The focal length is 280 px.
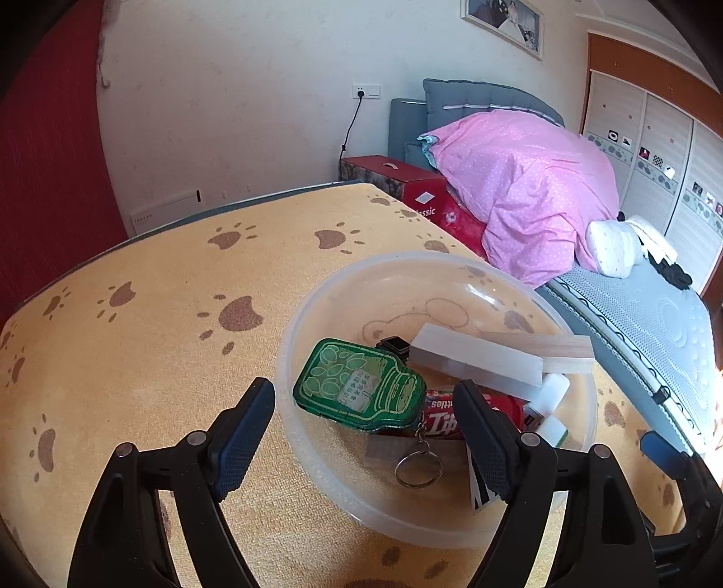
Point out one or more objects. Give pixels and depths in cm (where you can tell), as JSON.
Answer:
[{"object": "red packet", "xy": [445, 420], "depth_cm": 13.8}, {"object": "green bottle-shaped tin", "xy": [357, 384], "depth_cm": 13.5}, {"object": "key ring", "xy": [418, 470]}, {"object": "clear plastic bowl", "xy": [312, 434]}]

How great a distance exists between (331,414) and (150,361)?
0.167 metres

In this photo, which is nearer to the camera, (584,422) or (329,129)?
(584,422)

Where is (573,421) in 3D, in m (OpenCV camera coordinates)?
(0.149, 0.080, 0.142)

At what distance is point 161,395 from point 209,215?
29.2 centimetres

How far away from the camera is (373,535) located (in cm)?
11.4

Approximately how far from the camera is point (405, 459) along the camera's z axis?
4.95 inches

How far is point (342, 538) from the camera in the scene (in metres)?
0.112

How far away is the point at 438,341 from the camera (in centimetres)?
18.0

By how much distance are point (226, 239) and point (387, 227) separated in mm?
205

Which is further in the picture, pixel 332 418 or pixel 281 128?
pixel 281 128

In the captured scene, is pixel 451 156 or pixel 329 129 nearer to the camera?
pixel 451 156

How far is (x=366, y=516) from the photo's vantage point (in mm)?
98

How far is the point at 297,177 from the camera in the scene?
136.5cm

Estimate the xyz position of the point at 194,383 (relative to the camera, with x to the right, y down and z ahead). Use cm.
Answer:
(-12.2, 5.6, 17.1)

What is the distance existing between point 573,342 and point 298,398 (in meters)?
0.189

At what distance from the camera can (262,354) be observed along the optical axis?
0.196 m

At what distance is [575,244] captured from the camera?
0.817m
